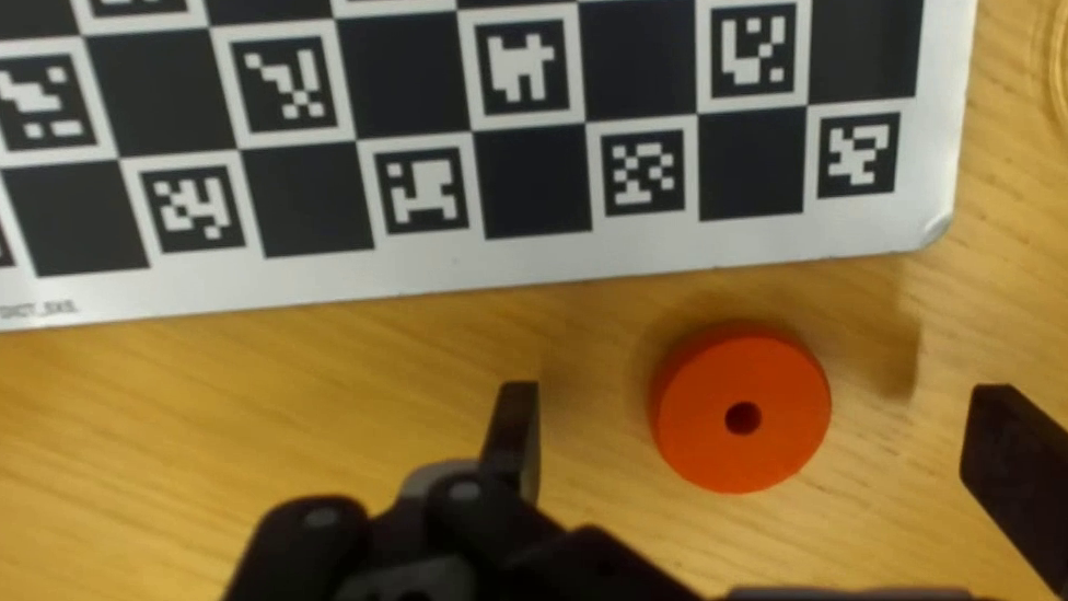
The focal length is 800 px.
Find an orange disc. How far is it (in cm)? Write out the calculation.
Location: (739, 391)
Opposite edges: (650, 409), (831, 409)
Size in the image = 831 - 650 = 181 px
Actual size ≈ 3.7 cm
Depth = focal length * actual size / size in the image = 800 * 3.7 / 181 = 16.4 cm
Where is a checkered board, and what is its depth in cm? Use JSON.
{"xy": [263, 103], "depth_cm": 13.6}
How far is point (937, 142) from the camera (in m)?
0.149
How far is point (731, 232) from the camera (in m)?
0.153
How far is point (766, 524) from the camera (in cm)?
18.4
